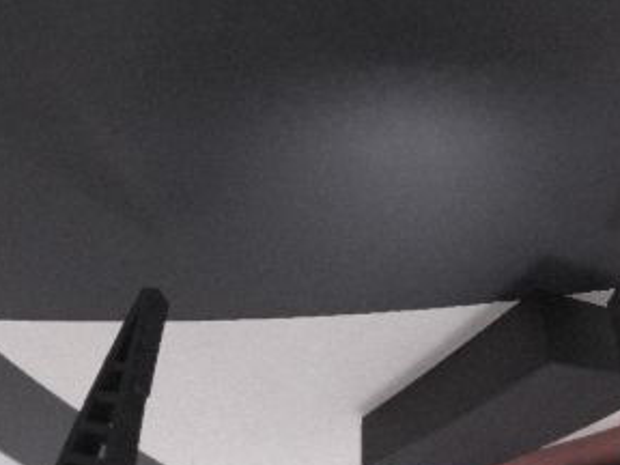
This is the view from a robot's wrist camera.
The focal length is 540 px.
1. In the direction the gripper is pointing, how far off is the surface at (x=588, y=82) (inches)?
Around 0.7 in forward.
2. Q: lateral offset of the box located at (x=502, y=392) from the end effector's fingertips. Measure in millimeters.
32 mm to the right or so.
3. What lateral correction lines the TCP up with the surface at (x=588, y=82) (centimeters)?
From here, 3.7 cm to the right.
